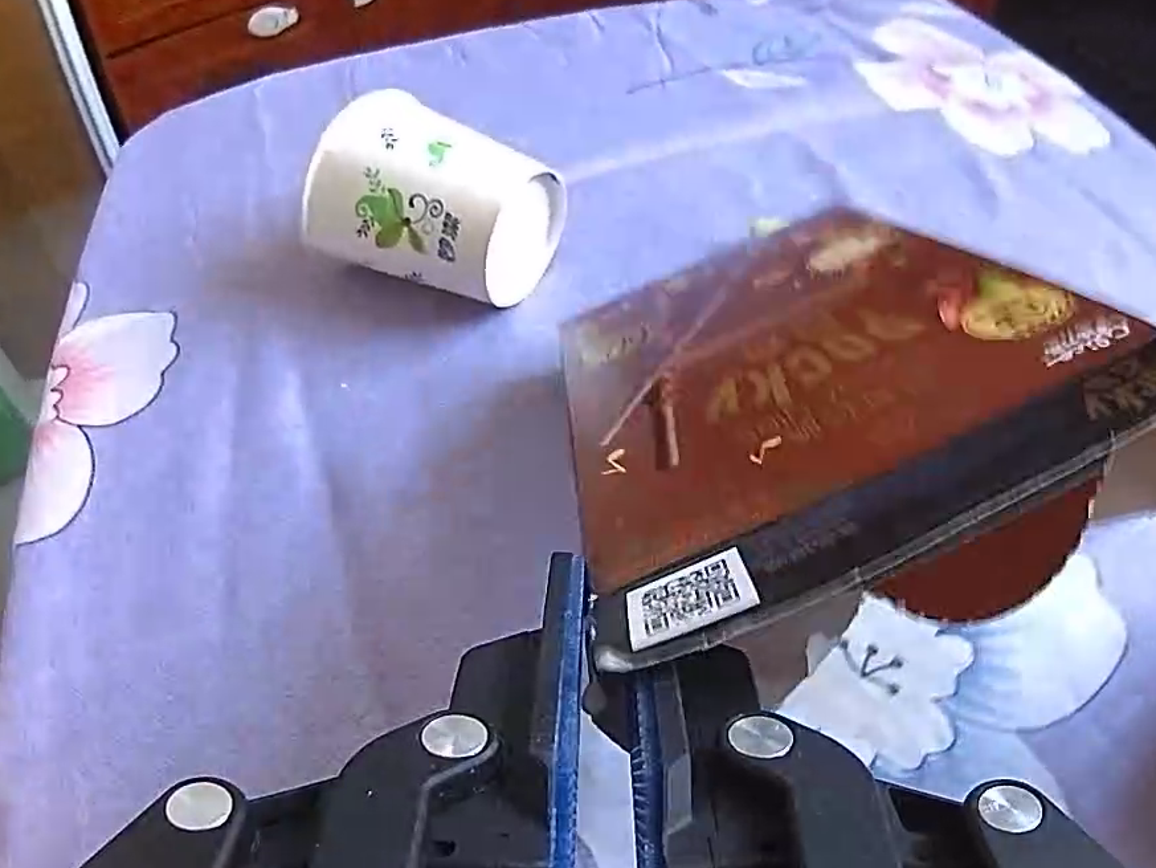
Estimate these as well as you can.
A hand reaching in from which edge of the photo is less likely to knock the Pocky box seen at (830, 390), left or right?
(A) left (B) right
A
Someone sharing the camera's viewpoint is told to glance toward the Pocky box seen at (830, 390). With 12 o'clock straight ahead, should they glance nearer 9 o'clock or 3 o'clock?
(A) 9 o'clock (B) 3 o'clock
B
